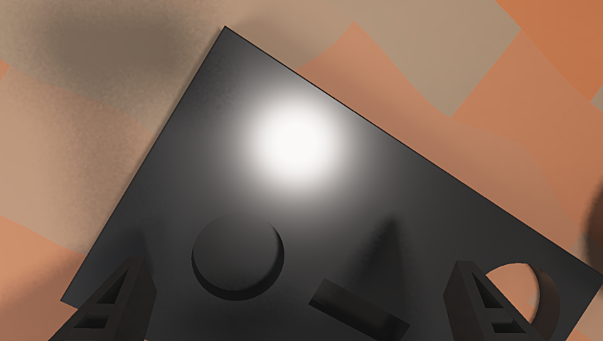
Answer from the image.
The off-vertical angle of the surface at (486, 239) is 90°.
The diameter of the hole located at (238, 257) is 3 centimetres.
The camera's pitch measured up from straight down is 13°.
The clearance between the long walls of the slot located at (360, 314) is 1 centimetre.
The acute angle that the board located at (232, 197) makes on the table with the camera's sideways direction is 32°.
